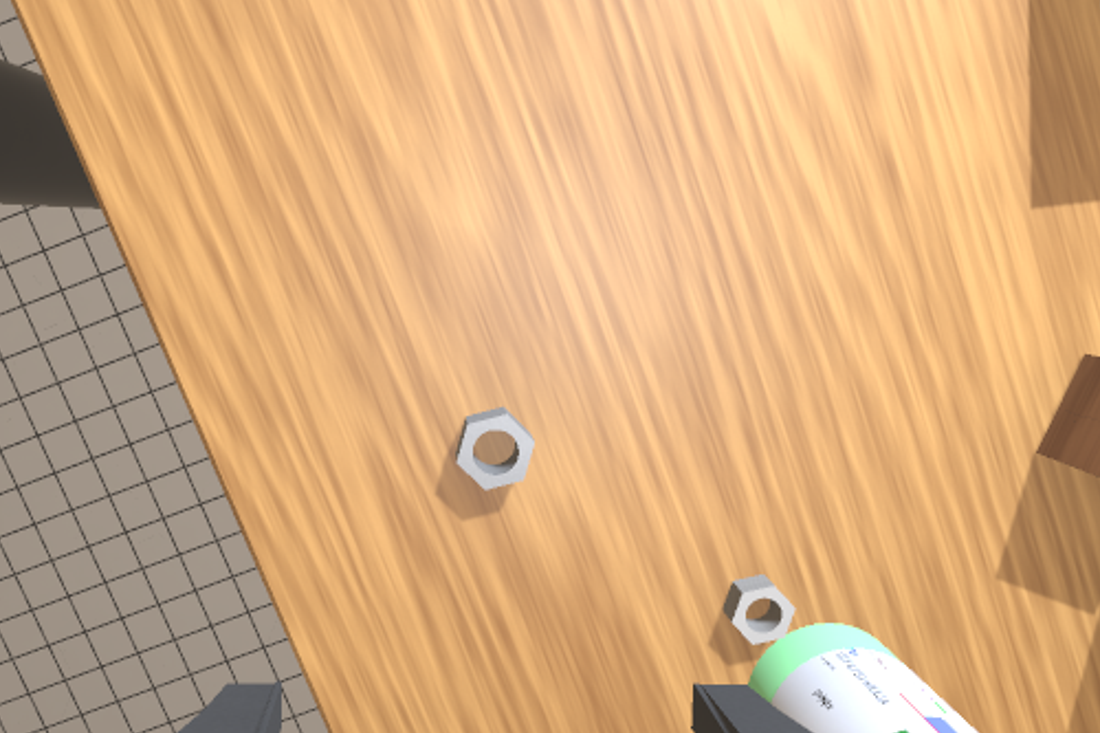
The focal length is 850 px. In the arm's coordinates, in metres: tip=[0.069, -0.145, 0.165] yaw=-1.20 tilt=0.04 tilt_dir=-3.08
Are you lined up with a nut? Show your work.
Nut: at (502, 469)
Where the gripper would land: (459, 461)
Gap right in the picture ≈ 0.012 m
Gap up in the picture ≈ 0.000 m
Picture right, in the arm's axes = (cos(yaw), sin(yaw)) = (cos(-1.20), sin(-1.20)) = (0.362, -0.932)
Picture up, in the arm's axes = (-sin(yaw), cos(yaw)) = (0.932, 0.362)
Move = gap right × picture right + gap up × picture up = 0.012 × (0.362, -0.932) + 0.000 × (0.932, 0.362) = (0.004, -0.011) m
New position = tip + move = (0.069, -0.145) + (0.004, -0.011) = (0.073, -0.156) m
Length of the move = √(0.004² + (-0.011)²) = 0.012 m
Lined up (within 0.02 m)? 0.012 < 0.02, so yes
